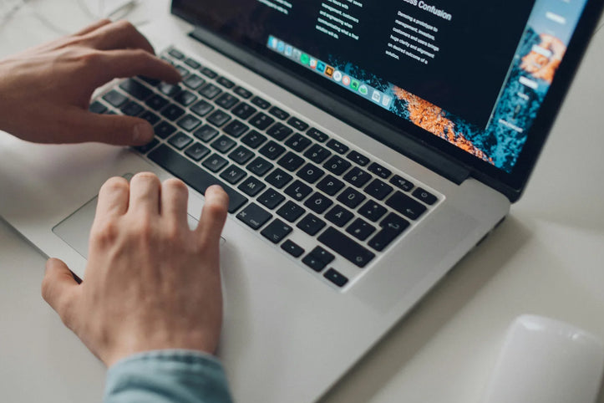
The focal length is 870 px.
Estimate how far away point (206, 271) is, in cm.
56.6
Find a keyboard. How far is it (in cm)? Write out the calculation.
Position in the image: (274, 169)
Opposite edges: (120, 84), (398, 238)
Span in pixels = sqrt((398 - 120)^2 + (238 - 84)^2) = 318 px
True span: about 23.3 cm
Depth = focal length * true span / span in pixels = 870 * 23.3 / 318 = 63.7 cm
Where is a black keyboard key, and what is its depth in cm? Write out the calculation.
Position in the image: (193, 174)
Opposite edges: (151, 150), (243, 204)
Span in pixels = sqrt((243 - 151)^2 + (204 - 150)^2) = 107 px
True span: about 7.9 cm
Depth = focal length * true span / span in pixels = 870 * 7.9 / 107 = 64.2 cm
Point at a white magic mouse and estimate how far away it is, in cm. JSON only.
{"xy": [540, 399], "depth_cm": 50.9}
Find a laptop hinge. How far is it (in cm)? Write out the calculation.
Position in the image: (338, 109)
Opposite edges: (192, 32), (467, 175)
Span in pixels = sqrt((467 - 192)^2 + (175 - 32)^2) = 310 px
True span: about 23.8 cm
Depth = focal length * true span / span in pixels = 870 * 23.8 / 310 = 66.8 cm
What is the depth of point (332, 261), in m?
0.587
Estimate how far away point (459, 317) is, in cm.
57.9
